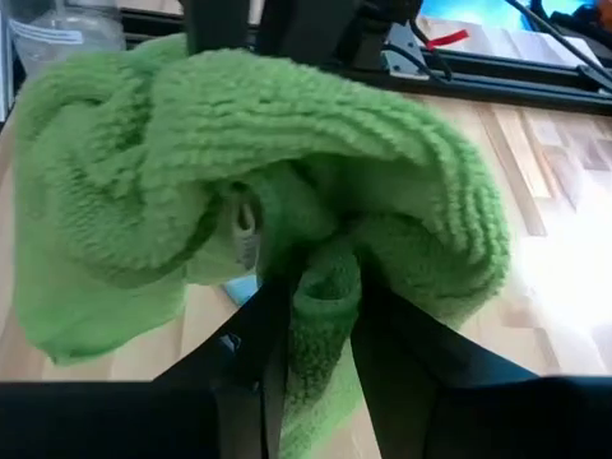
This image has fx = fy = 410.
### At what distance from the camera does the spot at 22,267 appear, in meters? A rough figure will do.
0.09m

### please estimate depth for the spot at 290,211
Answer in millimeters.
96mm

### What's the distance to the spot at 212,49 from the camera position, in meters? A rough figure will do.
0.08m

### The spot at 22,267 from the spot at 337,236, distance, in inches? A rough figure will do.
3in

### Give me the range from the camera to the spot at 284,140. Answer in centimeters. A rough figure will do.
7cm

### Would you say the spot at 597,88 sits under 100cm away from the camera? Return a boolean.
True

